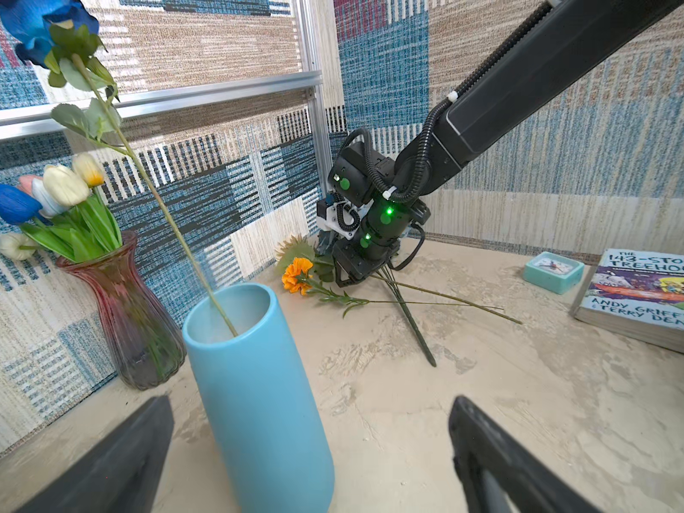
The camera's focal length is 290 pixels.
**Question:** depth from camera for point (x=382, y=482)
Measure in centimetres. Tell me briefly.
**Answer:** 30.5 cm.

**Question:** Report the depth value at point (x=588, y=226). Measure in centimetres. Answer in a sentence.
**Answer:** It's 60.2 cm away.

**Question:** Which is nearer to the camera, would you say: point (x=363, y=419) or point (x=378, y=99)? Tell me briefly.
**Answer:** Closer: point (x=363, y=419)

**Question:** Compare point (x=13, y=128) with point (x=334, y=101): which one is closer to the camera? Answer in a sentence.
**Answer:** It's point (x=13, y=128).

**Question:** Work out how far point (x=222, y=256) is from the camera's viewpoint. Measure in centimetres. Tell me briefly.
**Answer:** 63.0 cm from the camera.

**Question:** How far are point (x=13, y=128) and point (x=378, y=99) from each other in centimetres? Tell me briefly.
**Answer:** Estimated: 66.2 cm.

